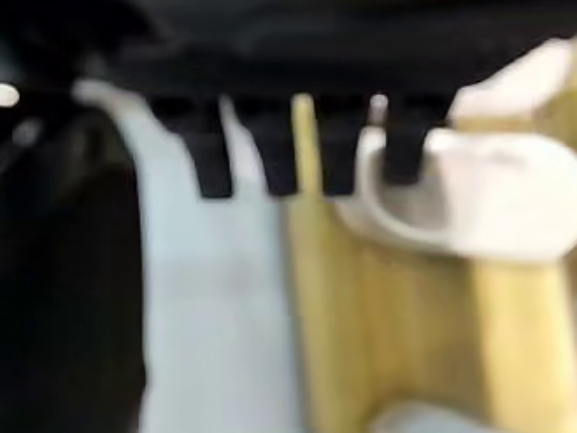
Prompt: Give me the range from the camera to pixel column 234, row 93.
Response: 81 mm

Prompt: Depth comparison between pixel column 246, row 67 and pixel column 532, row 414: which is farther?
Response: Pixel column 532, row 414

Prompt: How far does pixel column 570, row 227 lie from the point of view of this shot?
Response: 338 mm

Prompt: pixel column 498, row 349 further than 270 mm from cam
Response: Yes

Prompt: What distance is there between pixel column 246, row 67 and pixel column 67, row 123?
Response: 28 mm

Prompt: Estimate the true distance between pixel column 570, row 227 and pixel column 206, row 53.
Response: 338 mm

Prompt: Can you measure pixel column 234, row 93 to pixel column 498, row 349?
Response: 401 mm

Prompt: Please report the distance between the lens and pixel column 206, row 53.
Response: 67 mm

